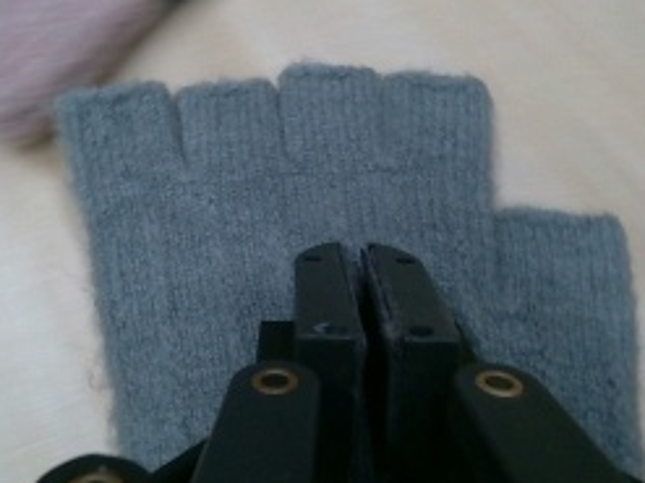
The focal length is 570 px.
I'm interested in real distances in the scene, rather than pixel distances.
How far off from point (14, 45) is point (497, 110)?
0.398 ft

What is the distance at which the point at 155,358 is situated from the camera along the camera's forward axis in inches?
3.75

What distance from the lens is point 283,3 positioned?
0.484ft

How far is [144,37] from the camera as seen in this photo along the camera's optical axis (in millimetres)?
144

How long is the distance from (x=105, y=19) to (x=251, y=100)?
0.06m

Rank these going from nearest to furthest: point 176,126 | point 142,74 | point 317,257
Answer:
1. point 317,257
2. point 176,126
3. point 142,74

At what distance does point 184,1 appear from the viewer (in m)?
0.15

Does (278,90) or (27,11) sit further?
(27,11)

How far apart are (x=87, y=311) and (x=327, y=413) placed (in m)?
0.05

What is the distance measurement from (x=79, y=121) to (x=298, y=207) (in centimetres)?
5.0

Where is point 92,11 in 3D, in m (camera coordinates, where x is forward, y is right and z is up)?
(0.146, -0.060, 0.060)

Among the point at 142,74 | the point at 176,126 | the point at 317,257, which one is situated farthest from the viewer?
the point at 142,74

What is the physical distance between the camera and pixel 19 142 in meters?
0.13

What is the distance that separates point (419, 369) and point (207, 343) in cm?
4.0

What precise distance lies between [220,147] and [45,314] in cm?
5.1

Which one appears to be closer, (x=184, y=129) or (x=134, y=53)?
(x=184, y=129)

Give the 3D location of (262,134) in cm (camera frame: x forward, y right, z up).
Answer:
(11.6, -1.2, 2.2)

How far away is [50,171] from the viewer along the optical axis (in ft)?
0.41

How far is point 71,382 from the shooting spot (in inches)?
4.07

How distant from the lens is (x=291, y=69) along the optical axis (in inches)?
4.99

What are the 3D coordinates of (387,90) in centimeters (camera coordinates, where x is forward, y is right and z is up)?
(12.3, 1.4, 3.3)

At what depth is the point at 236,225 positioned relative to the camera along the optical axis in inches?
4.15

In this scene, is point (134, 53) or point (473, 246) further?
point (134, 53)
